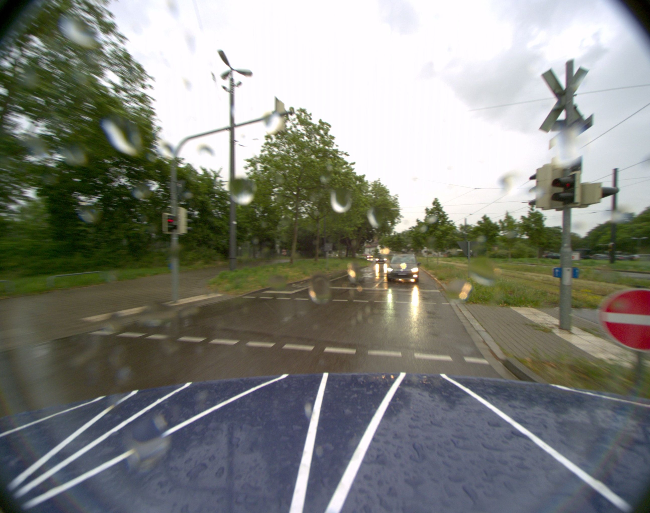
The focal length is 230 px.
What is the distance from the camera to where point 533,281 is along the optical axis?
44.4 ft

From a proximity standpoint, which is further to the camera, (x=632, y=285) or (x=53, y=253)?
(x=53, y=253)

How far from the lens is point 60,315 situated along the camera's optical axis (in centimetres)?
616

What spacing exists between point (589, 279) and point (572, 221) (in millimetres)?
14944

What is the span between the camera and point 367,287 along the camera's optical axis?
12.2 metres

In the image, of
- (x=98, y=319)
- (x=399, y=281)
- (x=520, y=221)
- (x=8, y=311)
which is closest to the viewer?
(x=98, y=319)

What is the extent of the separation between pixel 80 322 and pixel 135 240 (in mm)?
12084

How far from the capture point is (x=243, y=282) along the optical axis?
11.1m

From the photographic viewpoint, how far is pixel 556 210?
15.2 ft

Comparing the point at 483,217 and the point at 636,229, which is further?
the point at 636,229

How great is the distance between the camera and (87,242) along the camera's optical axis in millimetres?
15769

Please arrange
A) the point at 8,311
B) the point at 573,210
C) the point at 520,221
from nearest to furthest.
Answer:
the point at 573,210
the point at 8,311
the point at 520,221

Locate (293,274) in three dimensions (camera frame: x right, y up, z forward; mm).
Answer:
(-2333, -1079, 16110)

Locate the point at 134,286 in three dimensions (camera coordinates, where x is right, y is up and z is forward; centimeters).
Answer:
(-873, -125, 1038)

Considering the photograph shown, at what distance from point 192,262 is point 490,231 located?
3741 cm

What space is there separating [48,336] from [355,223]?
37.3 meters

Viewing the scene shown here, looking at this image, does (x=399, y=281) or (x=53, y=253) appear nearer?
(x=399, y=281)

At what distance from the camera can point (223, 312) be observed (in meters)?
6.90

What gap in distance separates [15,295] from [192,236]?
1228 cm

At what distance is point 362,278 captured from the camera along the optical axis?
54.1 feet

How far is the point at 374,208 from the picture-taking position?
4124 cm

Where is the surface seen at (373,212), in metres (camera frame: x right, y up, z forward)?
(8.51, 8.41, 41.04)

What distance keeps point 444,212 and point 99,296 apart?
23900 millimetres
